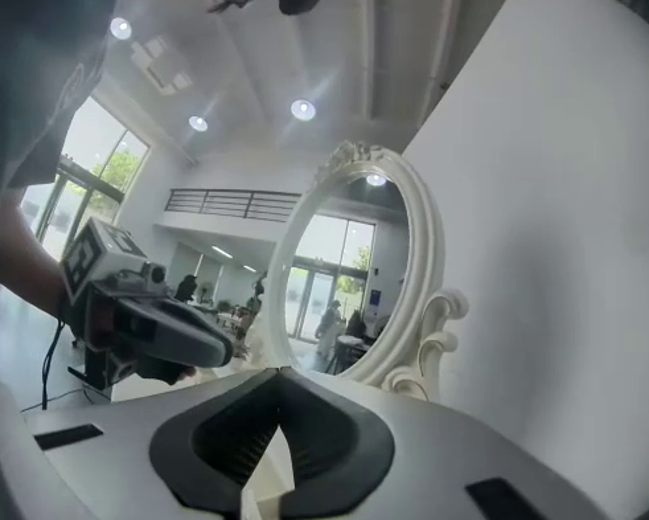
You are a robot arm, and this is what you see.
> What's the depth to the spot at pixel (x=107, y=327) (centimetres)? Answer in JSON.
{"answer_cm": 10.2}
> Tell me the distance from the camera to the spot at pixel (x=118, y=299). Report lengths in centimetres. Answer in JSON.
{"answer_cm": 10.9}
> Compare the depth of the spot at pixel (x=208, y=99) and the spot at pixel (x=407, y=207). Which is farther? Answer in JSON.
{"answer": "spot at pixel (x=208, y=99)"}
